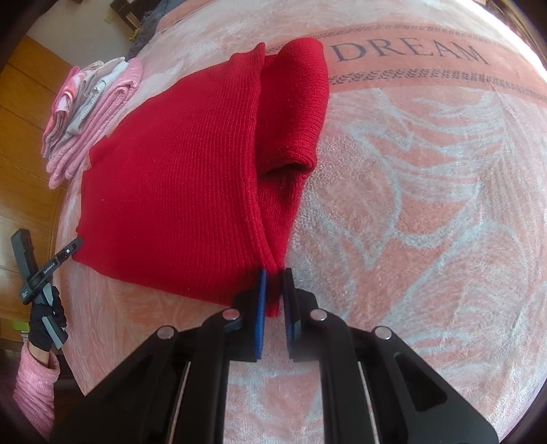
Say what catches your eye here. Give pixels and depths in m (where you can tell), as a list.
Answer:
- wooden wardrobe [20,137]
- sweater [177,170]: 0.148 m

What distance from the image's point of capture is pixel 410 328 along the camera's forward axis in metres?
0.09

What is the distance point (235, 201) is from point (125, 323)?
0.622 ft

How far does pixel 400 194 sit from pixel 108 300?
1.067 ft

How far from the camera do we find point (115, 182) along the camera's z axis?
0.20 metres

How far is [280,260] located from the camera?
0.393ft

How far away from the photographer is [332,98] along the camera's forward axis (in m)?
0.14

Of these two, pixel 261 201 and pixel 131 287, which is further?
pixel 131 287

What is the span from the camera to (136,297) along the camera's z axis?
168mm

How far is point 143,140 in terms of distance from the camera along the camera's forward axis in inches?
7.86

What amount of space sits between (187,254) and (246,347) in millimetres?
83

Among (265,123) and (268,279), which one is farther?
(265,123)

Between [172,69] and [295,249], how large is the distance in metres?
0.43

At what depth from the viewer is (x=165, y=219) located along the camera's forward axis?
14.4cm

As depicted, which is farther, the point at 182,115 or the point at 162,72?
the point at 162,72

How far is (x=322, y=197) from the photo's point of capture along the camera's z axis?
0.406ft

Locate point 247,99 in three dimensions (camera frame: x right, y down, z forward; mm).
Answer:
(-21, -99, 145)

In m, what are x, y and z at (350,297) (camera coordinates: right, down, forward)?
(0.041, 0.040, 0.104)
